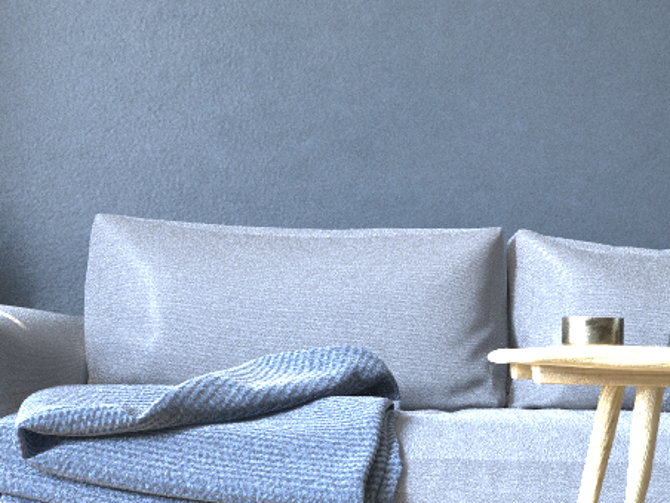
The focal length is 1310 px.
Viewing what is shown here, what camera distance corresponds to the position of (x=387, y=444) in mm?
2105

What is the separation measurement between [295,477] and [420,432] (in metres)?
0.26

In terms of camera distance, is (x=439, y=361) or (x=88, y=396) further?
(x=439, y=361)

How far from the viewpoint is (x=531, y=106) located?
305 centimetres

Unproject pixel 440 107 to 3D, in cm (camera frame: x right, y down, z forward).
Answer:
(25, -33, 305)

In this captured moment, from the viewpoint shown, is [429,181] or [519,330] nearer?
[519,330]

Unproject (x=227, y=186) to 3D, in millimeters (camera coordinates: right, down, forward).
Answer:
(-245, -150, 3035)

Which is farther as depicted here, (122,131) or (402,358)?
(122,131)

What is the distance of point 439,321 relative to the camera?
2636 millimetres

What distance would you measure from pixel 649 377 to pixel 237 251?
4.82ft

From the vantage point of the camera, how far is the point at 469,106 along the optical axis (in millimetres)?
3047

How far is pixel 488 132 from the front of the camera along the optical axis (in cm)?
304

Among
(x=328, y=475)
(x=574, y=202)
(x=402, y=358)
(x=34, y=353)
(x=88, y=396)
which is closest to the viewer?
(x=328, y=475)

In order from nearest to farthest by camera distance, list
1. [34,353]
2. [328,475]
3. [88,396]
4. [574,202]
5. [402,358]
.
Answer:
[328,475] < [88,396] < [34,353] < [402,358] < [574,202]

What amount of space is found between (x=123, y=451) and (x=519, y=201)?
1.32m

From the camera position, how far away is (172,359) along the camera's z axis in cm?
261

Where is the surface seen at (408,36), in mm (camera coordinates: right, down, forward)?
(172, -502, 3058)

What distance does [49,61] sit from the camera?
3057mm

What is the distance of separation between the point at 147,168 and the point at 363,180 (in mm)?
495

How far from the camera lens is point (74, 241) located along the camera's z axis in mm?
3029

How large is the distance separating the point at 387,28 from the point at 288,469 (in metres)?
1.36

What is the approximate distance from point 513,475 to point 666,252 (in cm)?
87

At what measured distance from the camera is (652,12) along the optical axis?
120 inches
